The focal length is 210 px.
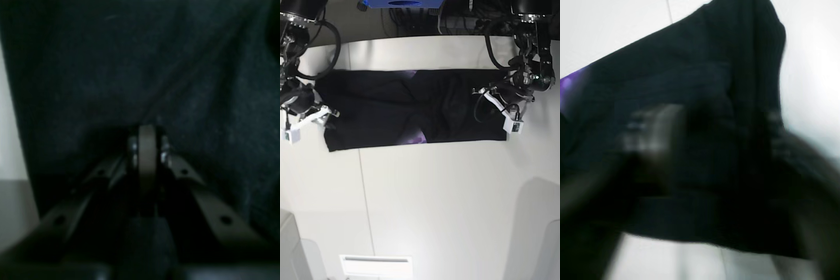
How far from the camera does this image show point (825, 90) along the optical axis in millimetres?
156

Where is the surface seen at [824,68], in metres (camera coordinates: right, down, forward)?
(0.094, -0.054, 0.155)

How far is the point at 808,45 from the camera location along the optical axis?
0.158 m

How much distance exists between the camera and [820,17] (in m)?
0.154

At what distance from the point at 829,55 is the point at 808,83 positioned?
24 millimetres

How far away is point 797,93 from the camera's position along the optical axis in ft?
0.532

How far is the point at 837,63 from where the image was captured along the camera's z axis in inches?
5.97

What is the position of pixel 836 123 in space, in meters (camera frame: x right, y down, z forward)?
(0.104, -0.012, 0.155)

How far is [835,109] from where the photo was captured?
0.154 m

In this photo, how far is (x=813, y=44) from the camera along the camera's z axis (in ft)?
0.514

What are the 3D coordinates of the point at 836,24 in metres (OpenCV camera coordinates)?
(0.101, -0.085, 0.150)

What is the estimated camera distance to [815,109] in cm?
15.9

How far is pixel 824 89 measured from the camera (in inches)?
6.15
